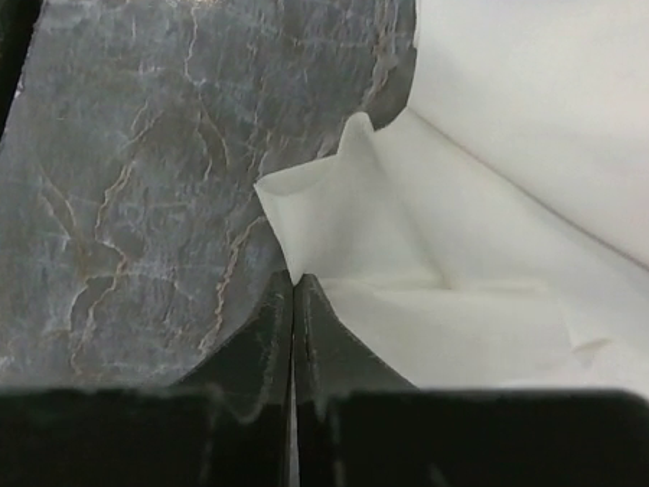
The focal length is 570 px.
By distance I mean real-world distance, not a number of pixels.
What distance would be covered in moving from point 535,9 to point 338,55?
44 mm

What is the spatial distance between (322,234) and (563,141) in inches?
2.52

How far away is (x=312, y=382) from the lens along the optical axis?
0.262ft

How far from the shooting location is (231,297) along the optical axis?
16.1 cm

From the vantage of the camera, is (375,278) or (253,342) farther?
(375,278)

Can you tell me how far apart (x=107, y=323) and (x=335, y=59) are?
0.099 meters

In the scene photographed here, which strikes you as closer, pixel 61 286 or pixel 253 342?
pixel 253 342

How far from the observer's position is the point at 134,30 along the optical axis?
12.0cm

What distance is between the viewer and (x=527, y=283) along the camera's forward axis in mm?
160

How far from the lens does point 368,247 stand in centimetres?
15.5

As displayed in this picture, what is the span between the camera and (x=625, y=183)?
5.72 inches

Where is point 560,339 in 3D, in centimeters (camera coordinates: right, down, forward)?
(7.1, 2.9, 17.5)

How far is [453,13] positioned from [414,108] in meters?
0.023

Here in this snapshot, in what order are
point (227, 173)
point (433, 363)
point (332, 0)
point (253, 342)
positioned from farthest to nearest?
1. point (433, 363)
2. point (227, 173)
3. point (332, 0)
4. point (253, 342)

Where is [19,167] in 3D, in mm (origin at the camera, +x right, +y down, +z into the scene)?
(-76, -19, 135)

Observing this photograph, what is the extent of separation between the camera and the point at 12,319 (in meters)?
0.160

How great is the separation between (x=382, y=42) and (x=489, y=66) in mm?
25

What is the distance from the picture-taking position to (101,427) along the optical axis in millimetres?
33

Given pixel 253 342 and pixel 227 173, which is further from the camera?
pixel 227 173

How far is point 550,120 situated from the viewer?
13.5cm

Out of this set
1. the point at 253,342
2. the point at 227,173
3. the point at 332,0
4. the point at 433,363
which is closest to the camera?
the point at 253,342

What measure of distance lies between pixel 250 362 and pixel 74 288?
0.292ft

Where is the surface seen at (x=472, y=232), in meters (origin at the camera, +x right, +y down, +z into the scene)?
(0.039, -0.003, 0.150)
